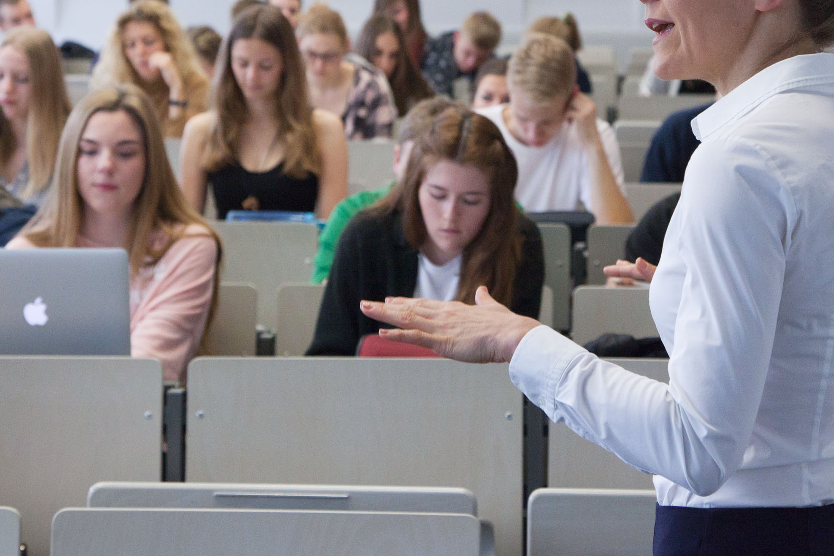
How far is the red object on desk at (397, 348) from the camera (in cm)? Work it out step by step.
Edge pixels: (357, 354), (440, 356)
True size ≈ 16.1 cm
Size in the image = √((440 - 357)² + (356 - 354)²) = 83 px
Focal length ≈ 1200 px
Distance = focal length · true size / size in the image = 1200 · 16.1 / 83 = 232.8 cm
